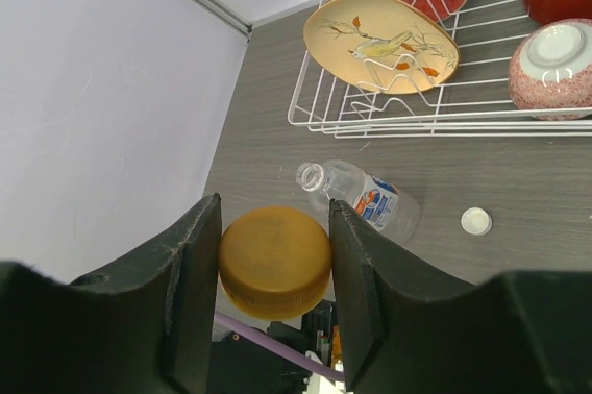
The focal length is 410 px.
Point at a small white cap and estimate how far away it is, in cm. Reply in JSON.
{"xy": [476, 221], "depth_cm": 46.8}
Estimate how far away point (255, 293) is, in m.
0.122
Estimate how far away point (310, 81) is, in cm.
79.2
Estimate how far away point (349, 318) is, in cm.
10.7
